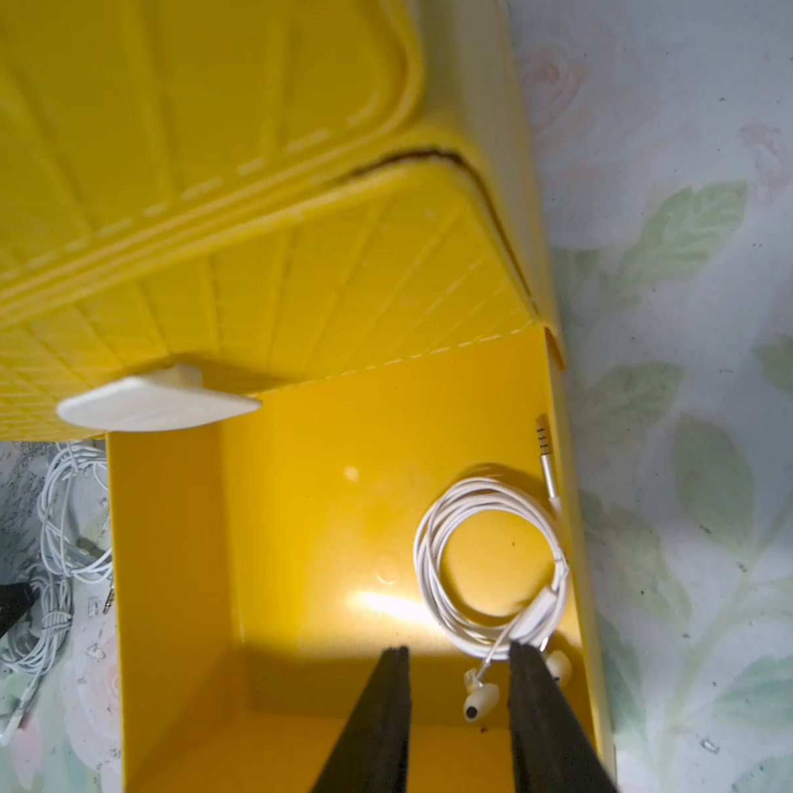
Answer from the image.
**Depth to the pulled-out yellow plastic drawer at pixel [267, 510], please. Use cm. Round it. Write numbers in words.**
twenty-three centimetres

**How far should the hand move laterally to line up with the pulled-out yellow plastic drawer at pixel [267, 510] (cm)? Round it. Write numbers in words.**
left nine centimetres

